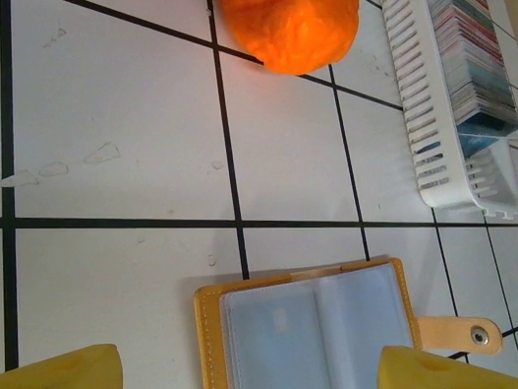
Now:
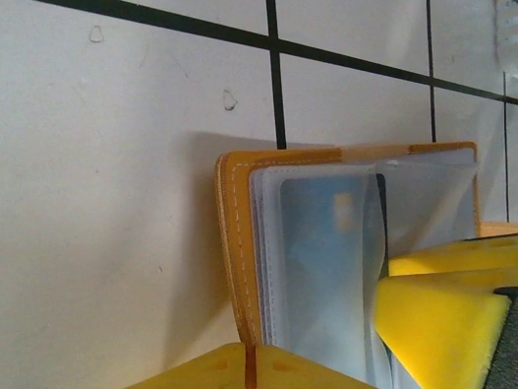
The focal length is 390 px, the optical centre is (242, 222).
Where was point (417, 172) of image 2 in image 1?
[348, 291]
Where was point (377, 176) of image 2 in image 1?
[313, 297]
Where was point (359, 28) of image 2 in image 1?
[297, 202]
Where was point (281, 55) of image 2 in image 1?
[244, 229]
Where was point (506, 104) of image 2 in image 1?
[438, 228]
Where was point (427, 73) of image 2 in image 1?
[356, 220]
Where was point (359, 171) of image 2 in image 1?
[297, 295]
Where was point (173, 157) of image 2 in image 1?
[179, 295]
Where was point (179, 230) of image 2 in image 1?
[182, 337]
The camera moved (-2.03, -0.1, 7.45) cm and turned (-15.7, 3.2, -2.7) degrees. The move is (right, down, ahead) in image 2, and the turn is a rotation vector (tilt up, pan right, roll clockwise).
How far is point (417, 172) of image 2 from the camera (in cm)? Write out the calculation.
Same point in image 1: (348, 291)
Lens distortion: small
With the camera's turn undone = (348, 291) rotated by (15.7, -3.2, 2.7) degrees = (323, 187)
Parallax in x = 323 - 417 = -94 px
Pixels from centre = 323 - 242 = 81 px
Depth = (focal length · move right - pixels from centre · move ahead) / parallax = (390 · (-2.03) - 81 · 7.45) / (-94) = (-791.7 - 603.45) / (-94) = -1395.15 / (-94) = 14.8 cm
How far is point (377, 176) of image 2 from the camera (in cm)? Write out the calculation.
Same point in image 1: (313, 297)
Lens distortion: small
With the camera's turn undone = (313, 297) rotated by (15.7, -3.2, 2.7) degrees = (289, 192)
Parallax in x = 289 - 377 = -88 px
Pixels from centre = 289 - 242 = 47 px
Depth = (focal length · move right - pixels from centre · move ahead) / parallax = (390 · (-2.03) - 47 · 7.45) / (-88) = (-791.7 - 350.15) / (-88) = -1141.85 / (-88) = 13.0 cm
